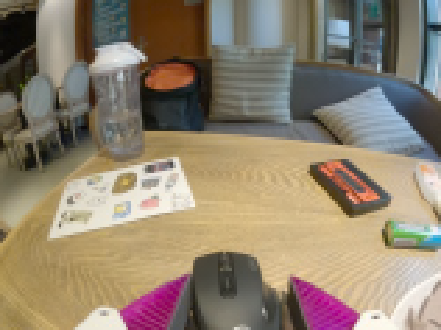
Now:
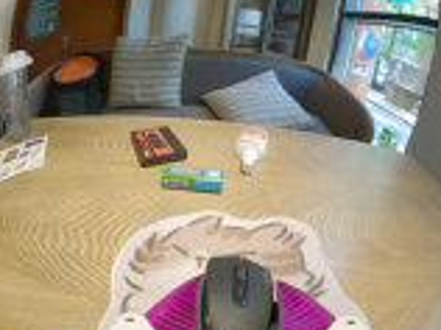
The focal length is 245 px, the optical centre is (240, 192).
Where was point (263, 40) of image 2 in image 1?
[355, 52]
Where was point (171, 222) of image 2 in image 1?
[417, 293]
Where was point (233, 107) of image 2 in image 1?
[351, 127]
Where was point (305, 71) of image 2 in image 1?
[408, 87]
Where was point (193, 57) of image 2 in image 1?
[301, 69]
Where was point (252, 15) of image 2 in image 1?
[341, 25]
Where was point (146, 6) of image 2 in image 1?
[227, 15]
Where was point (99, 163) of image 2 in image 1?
[289, 208]
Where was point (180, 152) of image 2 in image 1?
[384, 198]
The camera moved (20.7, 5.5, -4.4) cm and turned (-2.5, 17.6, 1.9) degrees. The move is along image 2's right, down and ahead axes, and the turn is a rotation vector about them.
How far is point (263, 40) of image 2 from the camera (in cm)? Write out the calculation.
Match in image 1: (355, 52)
Lens distortion: too large to triangulate
Estimated depth ≈ 202.5 cm
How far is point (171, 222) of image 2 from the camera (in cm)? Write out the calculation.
Match in image 1: (417, 293)
Lens distortion: too large to triangulate
Estimated depth ≈ 28.6 cm
